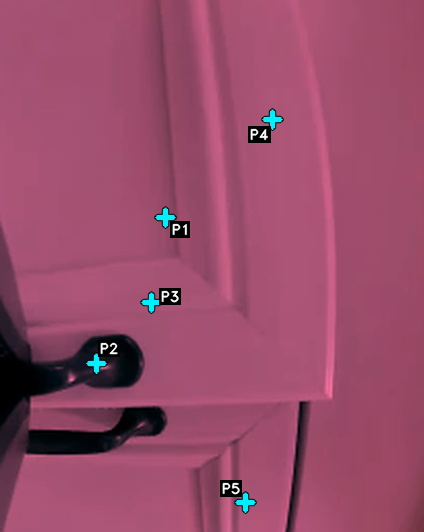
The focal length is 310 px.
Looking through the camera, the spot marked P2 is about 11.2 cm away.
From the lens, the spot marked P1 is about 14.1 cm away.
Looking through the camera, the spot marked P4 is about 14.4 cm away.
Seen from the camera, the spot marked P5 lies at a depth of 13.0 cm.
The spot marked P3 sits 13.1 cm from the camera.
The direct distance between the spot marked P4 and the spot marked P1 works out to 6.5 cm.
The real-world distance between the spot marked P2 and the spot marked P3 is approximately 3.5 cm.
